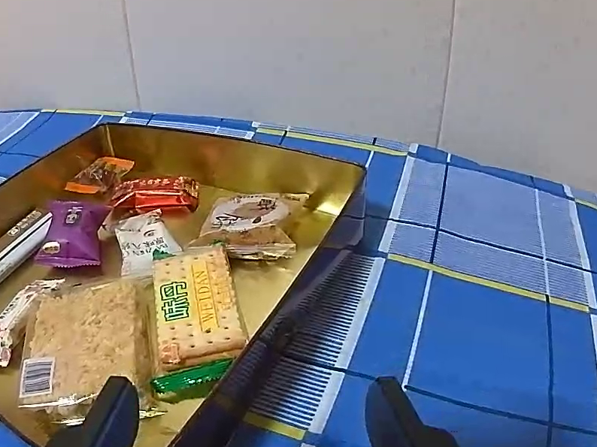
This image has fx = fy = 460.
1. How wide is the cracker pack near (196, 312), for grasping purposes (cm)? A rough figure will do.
5 centimetres
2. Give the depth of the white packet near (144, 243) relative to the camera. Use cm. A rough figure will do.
33 centimetres
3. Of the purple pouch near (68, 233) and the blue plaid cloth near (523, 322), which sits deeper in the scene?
the purple pouch
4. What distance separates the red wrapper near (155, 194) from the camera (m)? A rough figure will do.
0.39 metres
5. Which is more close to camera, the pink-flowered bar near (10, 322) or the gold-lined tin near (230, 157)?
the pink-flowered bar
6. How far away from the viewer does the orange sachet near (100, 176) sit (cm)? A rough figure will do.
41 centimetres
